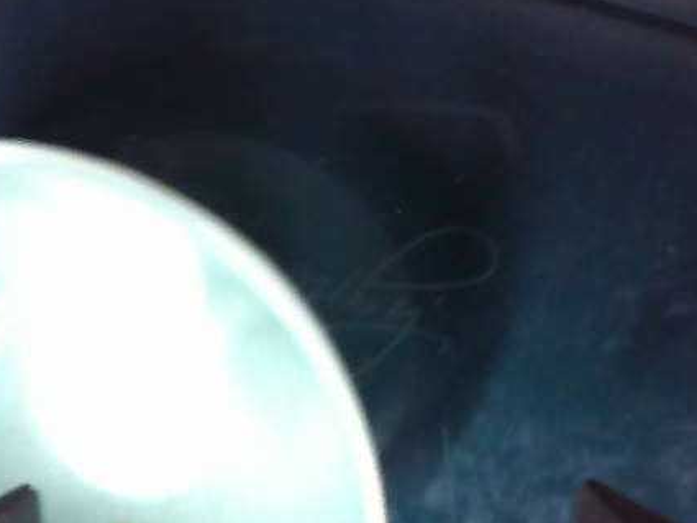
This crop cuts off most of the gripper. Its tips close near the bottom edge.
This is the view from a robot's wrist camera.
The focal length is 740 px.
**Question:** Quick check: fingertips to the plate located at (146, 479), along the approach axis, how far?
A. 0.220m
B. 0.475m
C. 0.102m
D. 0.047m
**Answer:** D. 0.047m

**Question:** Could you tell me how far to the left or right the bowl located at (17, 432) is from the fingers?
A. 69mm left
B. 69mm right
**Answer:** A. 69mm left

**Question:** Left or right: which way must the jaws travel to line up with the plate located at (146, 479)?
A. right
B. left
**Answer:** B. left

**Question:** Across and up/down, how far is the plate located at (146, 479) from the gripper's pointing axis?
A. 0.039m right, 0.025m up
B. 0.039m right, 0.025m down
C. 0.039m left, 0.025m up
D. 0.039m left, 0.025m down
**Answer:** D. 0.039m left, 0.025m down

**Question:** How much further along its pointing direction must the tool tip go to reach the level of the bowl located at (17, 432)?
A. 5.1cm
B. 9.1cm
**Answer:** A. 5.1cm

